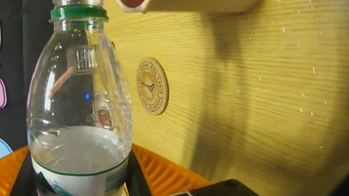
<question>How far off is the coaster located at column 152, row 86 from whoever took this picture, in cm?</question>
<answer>Estimated at 31.0 cm.</answer>
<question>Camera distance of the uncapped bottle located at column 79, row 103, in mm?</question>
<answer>The uncapped bottle located at column 79, row 103 sits about 94 mm away.</answer>
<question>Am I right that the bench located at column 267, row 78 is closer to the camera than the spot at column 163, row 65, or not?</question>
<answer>Yes.</answer>
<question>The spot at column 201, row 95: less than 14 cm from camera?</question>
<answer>No.</answer>
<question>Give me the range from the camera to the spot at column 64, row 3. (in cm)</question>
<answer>Looks like 8.5 cm.</answer>
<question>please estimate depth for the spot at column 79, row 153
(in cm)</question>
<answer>Maybe 9.7 cm.</answer>
